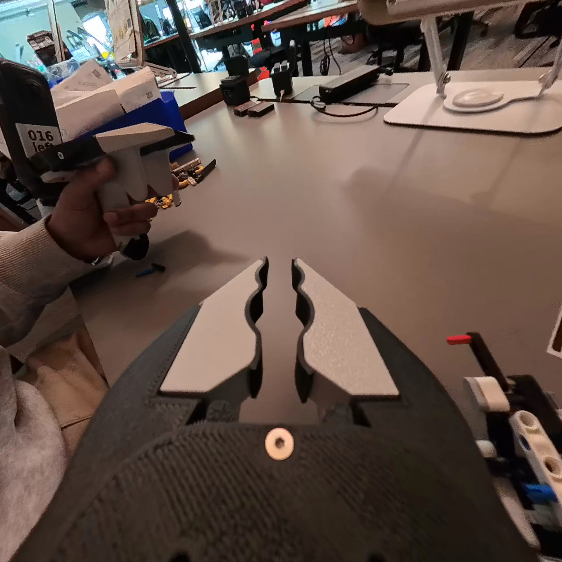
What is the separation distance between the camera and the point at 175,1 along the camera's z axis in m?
1.157

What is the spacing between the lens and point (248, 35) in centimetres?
195.9

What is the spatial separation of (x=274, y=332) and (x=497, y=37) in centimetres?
426.1

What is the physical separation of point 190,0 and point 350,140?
6136 mm

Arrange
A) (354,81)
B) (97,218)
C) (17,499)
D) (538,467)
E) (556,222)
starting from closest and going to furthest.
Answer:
1. (538,467)
2. (17,499)
3. (556,222)
4. (97,218)
5. (354,81)

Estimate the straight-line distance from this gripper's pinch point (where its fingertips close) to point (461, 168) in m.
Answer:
0.278

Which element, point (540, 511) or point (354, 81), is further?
point (354, 81)

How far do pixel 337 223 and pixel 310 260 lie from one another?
0.208 ft

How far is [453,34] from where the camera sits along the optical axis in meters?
2.692

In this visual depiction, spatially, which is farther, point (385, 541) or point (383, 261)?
point (383, 261)

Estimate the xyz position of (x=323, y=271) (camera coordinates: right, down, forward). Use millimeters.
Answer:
(41, -9, 232)

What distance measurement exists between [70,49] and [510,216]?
658.2 centimetres

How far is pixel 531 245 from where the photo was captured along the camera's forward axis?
19.9cm

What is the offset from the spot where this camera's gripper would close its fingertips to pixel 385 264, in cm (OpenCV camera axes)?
(9.8, -0.1, 6.8)

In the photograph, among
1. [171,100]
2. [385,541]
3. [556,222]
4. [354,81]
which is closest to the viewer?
[385,541]

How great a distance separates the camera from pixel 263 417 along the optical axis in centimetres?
16.4

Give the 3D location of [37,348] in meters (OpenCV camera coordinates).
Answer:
(-0.309, 0.085, 0.300)

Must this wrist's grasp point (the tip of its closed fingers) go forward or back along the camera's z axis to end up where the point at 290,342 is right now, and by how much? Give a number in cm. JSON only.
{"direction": "forward", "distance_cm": 4.1}

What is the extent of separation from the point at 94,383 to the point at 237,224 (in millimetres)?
233

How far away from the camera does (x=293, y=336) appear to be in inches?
7.75

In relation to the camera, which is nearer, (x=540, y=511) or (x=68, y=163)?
(x=540, y=511)

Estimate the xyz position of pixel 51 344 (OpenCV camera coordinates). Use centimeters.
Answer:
(-28.3, 7.8, 29.1)

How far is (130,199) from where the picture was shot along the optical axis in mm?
274

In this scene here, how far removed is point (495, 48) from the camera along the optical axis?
2.377 meters

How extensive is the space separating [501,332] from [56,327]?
1.555 ft

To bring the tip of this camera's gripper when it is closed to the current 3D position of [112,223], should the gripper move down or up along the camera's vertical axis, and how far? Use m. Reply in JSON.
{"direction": "up", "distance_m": 0.048}

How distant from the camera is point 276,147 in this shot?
0.434 metres
